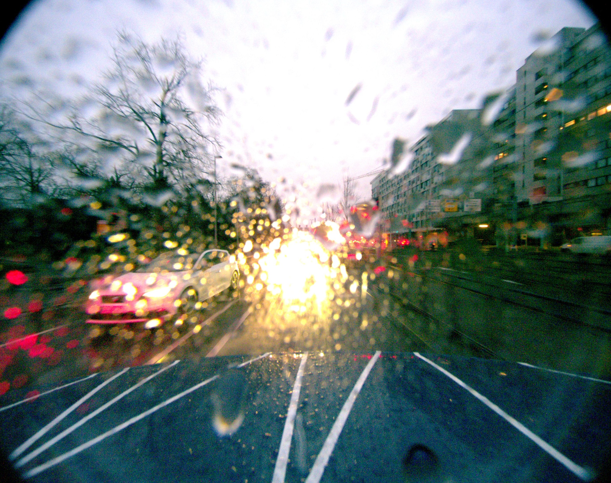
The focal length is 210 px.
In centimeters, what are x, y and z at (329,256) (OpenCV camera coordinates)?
(213, 112, 2000)

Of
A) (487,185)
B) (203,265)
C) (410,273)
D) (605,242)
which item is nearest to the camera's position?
(203,265)

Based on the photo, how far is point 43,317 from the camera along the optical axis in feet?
18.2

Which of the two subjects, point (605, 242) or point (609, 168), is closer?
point (605, 242)

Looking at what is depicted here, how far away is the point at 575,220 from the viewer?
93.3 feet

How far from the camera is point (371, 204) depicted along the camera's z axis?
28.0 ft

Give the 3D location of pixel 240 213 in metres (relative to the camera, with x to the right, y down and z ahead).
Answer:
(-7.88, -3.57, 25.52)

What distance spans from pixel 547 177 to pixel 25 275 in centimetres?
6931

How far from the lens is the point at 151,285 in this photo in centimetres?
444

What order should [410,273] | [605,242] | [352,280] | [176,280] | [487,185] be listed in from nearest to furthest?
[176,280] < [352,280] < [410,273] < [605,242] < [487,185]

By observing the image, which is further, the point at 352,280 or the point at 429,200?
the point at 429,200

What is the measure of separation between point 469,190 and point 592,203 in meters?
12.3

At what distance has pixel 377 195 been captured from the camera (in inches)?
322

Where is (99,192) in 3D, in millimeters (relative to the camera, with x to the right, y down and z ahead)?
(-38873, -9529, 40168)

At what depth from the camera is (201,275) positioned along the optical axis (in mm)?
5268

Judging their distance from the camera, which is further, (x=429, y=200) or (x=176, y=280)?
(x=429, y=200)

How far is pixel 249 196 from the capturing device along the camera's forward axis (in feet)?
88.7

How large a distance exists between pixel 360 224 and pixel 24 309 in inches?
2193

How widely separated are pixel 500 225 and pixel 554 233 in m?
9.92

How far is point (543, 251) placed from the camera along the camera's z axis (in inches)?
1102

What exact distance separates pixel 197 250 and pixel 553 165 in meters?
61.9

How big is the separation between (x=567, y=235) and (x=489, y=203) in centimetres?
1649

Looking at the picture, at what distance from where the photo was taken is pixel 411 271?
1061 cm
